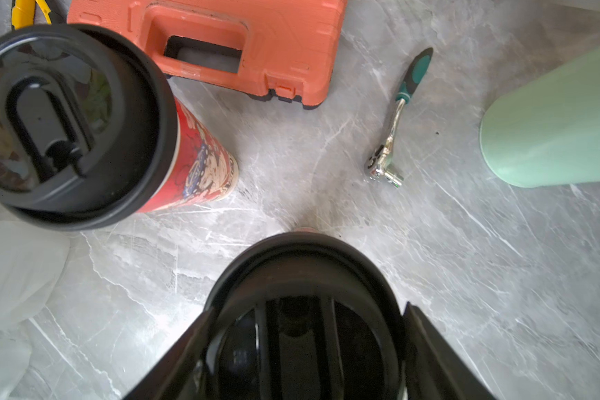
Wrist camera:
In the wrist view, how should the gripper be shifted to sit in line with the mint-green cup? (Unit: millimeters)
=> 212 to the right, then 45 up
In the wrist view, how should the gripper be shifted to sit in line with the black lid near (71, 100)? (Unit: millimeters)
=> 90 to the left, then 77 up
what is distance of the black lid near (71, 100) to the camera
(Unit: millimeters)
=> 92
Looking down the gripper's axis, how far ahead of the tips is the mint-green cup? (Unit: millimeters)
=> 133
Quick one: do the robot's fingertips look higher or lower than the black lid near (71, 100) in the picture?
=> lower
